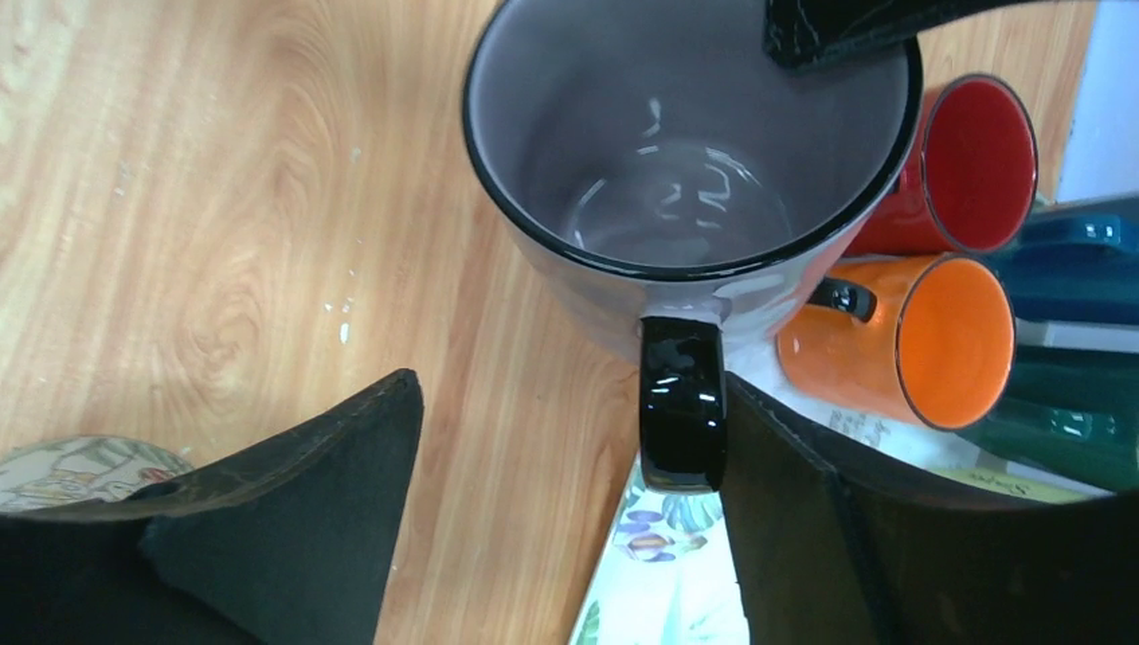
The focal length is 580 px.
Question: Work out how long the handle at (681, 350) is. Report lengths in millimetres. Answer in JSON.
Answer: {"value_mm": 32}

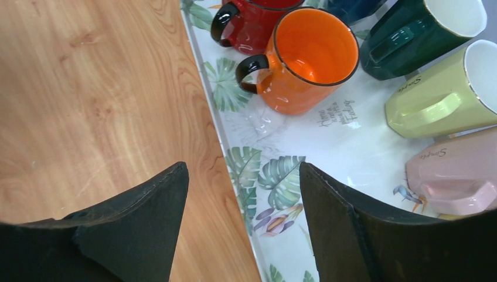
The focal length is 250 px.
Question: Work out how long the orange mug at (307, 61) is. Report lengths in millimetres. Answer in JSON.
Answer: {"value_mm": 113}

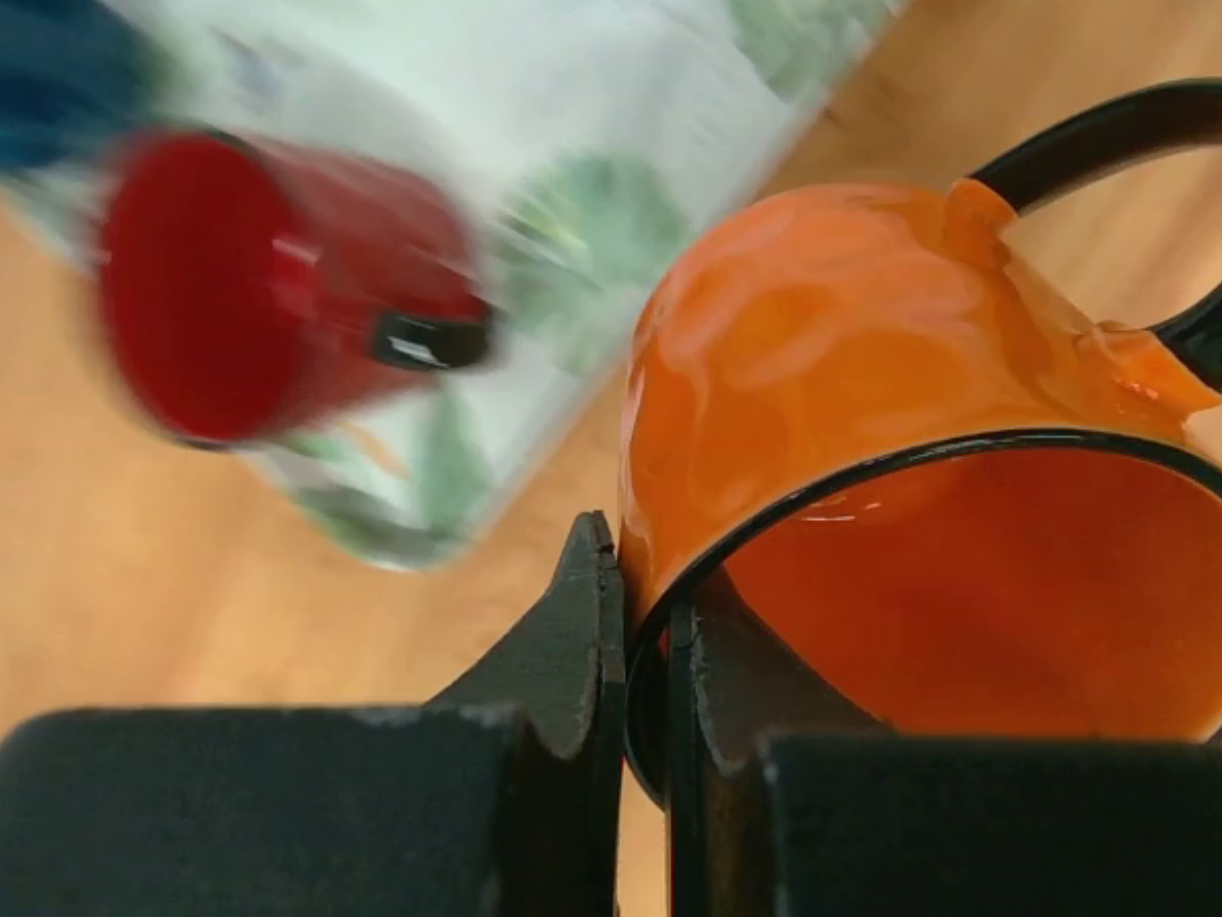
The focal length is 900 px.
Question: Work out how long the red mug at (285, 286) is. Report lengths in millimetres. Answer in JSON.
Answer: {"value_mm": 113}

